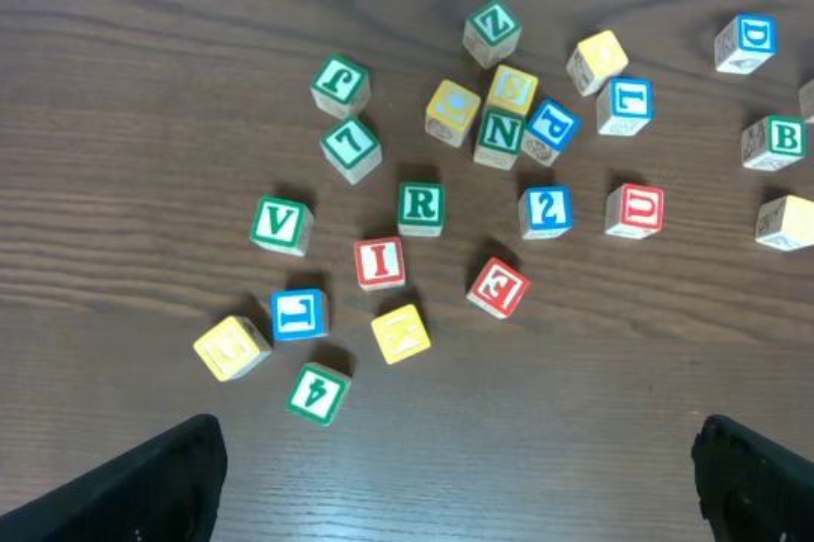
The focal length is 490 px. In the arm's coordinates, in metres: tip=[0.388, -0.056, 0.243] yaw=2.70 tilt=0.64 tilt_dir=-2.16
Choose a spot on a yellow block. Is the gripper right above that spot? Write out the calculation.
Yellow block: at (403, 341)
Where the gripper would land: (414, 381)
Gap right in the image ≈ -0.008 m
Gap up in the image ≈ 0.027 m
Image right, in the arm's axes = (cos(yaw), sin(yaw)) = (cos(2.70), sin(2.70)) = (-0.904, 0.427)
Image up, in the arm's axes = (-sin(yaw), cos(yaw)) = (-0.427, -0.904)
Move = gap right × image right + gap up × image up = -0.008 × (-0.904, 0.427) + 0.027 × (-0.427, -0.904) = (-0.004, -0.028) m
New position = tip + move = (0.388, -0.056) + (-0.004, -0.028) = (0.384, -0.084) m
Distance to move = √((-0.004)² + (-0.028)²) = 0.028 m
Lined up (within 0.02 m)? 0.028 ≥ 0.02, so no
